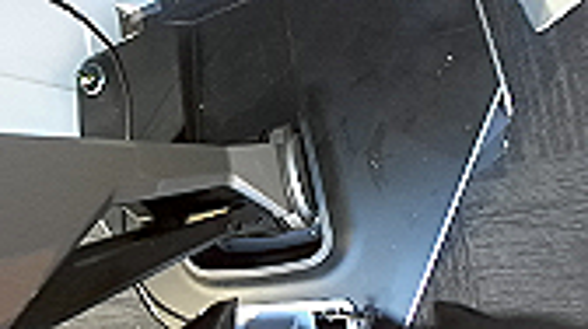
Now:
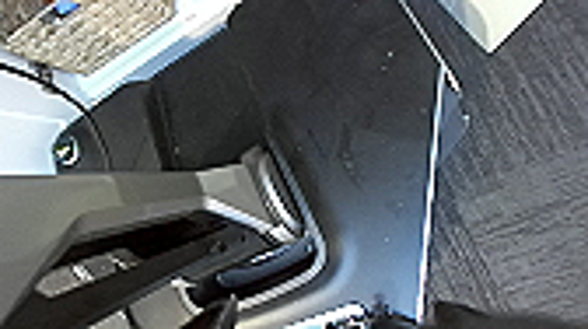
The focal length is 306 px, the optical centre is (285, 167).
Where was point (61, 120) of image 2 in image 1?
[87, 47]
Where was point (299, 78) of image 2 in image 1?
[345, 62]
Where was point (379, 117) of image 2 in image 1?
[420, 123]
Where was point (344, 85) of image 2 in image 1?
[391, 81]
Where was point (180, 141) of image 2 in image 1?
[207, 98]
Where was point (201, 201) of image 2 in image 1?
[227, 177]
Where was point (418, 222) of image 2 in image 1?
[431, 238]
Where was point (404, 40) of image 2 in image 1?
[468, 47]
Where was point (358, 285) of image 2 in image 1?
[354, 283]
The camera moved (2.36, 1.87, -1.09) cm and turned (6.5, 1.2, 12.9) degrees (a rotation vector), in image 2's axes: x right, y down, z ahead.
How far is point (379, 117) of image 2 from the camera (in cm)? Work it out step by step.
In image 1: (420, 123)
Lens distortion: small
Corrected for the turn = (420, 123) rotated by (-6.5, -1.2, -12.9) degrees = (401, 130)
Parallax in x = 401 − 379 = 22 px
Pixels from centre = 401 − 285 = 116 px
Depth = (focal length × move right − pixels from centre × move ahead) / parallax = (306 × 2.36 − 116 × (-1.09)) / 22 = (722.16 − (-126.44)) / 22 = 848.6 / 22 = 38.6 cm
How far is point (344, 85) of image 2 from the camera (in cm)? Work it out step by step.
In image 1: (391, 81)
Lens distortion: small
Corrected for the turn = (391, 81) rotated by (-6.5, -1.2, -12.9) degrees = (364, 98)
Parallax in x = 364 − 344 = 20 px
Pixels from centre = 364 − 285 = 79 px
Depth = (focal length × move right − pixels from centre × move ahead) / parallax = (306 × 2.36 − 79 × (-1.09)) / 20 = (722.16 − (-86.11)) / 20 = 808.27 / 20 = 40.4 cm
